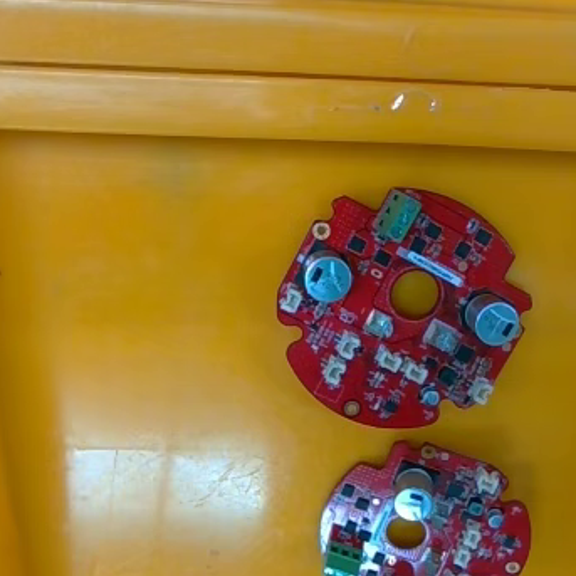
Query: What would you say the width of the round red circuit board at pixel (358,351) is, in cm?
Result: About 9.0 cm.
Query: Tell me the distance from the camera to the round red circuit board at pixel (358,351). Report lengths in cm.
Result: About 24.6 cm.
